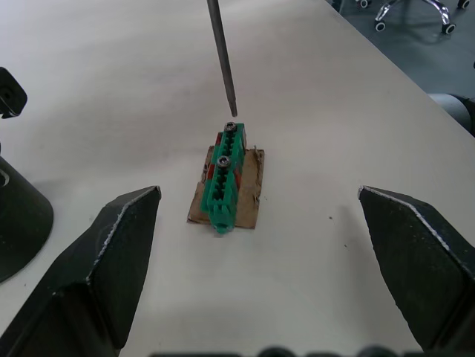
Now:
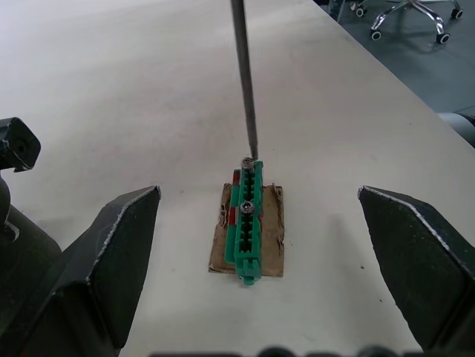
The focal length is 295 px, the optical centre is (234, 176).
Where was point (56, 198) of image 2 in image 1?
[49, 161]
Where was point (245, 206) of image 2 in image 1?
[222, 160]
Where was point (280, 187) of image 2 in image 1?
[262, 151]
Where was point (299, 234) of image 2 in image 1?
[275, 191]
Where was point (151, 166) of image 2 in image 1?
[139, 133]
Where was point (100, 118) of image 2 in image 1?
[93, 90]
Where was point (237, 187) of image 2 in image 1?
[218, 146]
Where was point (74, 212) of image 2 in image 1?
[65, 173]
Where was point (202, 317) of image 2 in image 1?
[179, 262]
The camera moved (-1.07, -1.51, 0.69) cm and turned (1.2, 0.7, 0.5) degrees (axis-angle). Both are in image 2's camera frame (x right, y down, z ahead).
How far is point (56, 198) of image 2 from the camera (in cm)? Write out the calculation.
Same point in image 1: (49, 161)
Lens distortion: small
Without the rotation = (49, 161) rotated by (-1.2, -0.7, -0.5) degrees = (44, 169)
Parallax in y = 169 - 198 = -29 px
Pixels from centre = 169 - 176 = -7 px
Depth = (focal length * move down - pixels from centre * move ahead) / parallax = (295 * (-1.51) - (-7) * 0.69) / (-29) = (-445.45 - (-4.83)) / (-29) = -440.62 / (-29) = 15.2 cm
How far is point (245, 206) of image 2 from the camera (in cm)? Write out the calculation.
Same point in image 1: (222, 160)
Lens distortion: small
Without the rotation = (222, 160) rotated by (-1.2, -0.7, -0.5) degrees = (218, 166)
Parallax in y = 166 - 206 = -40 px
Pixels from centre = 166 - 176 = -10 px
Depth = (focal length * move down - pixels from centre * move ahead) / parallax = (295 * (-1.51) - (-10) * 0.69) / (-40) = (-445.45 - (-6.9)) / (-40) = -438.55 / (-40) = 11.0 cm
